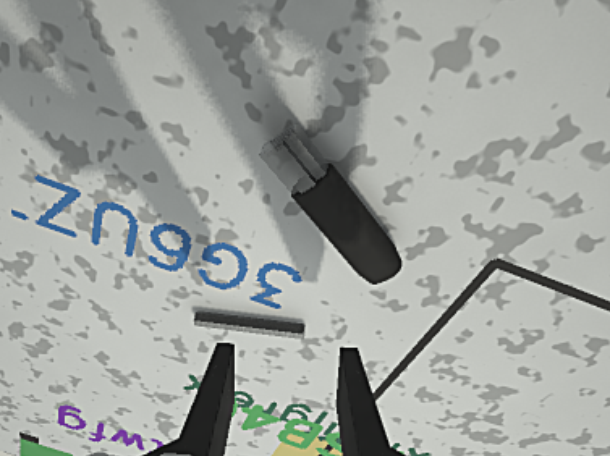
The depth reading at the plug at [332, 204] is 0.131 m.
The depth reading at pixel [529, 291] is 0.157 m.
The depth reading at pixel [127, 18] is 0.118 m.
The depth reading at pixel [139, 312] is 0.184 m.
